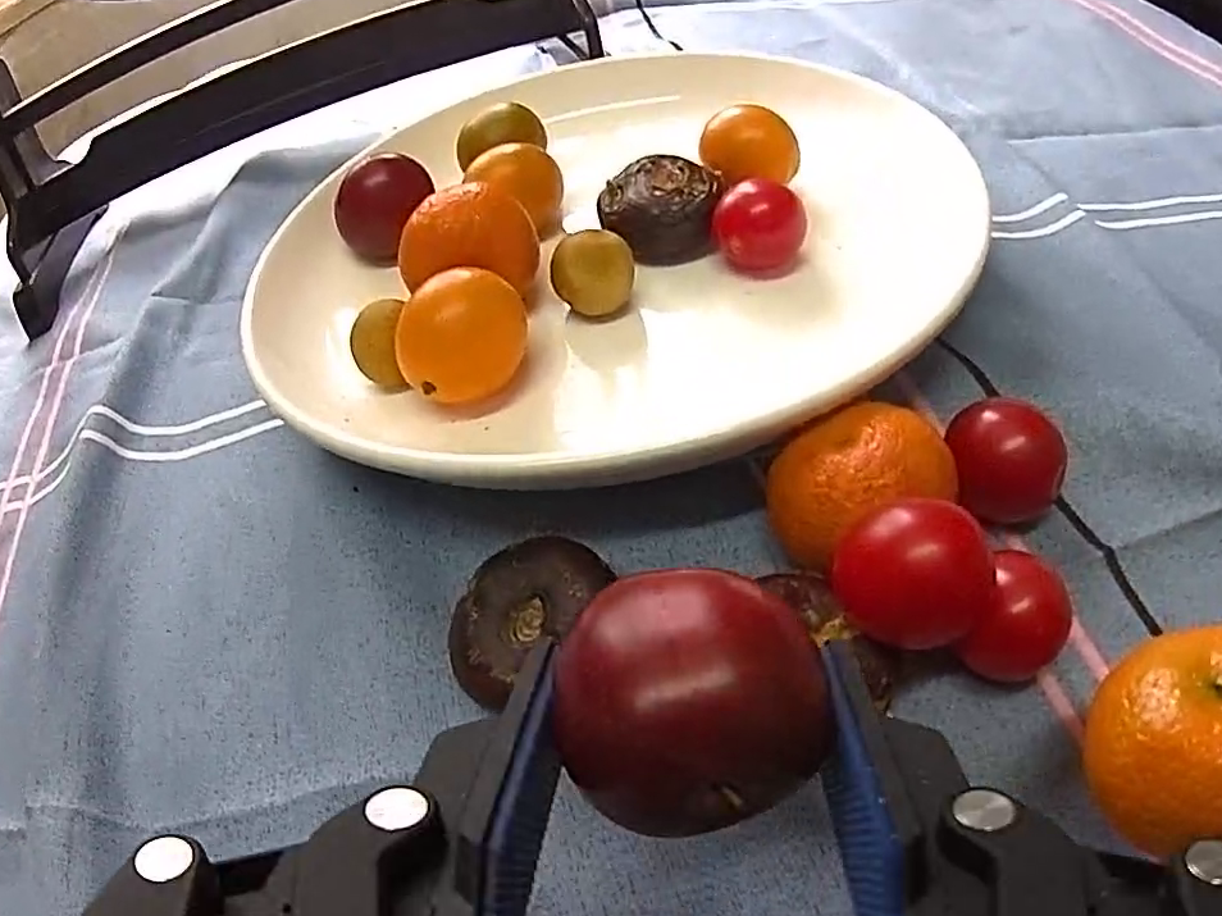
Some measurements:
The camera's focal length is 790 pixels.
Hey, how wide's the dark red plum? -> around 0.036 m
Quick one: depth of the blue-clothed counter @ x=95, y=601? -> around 0.183 m
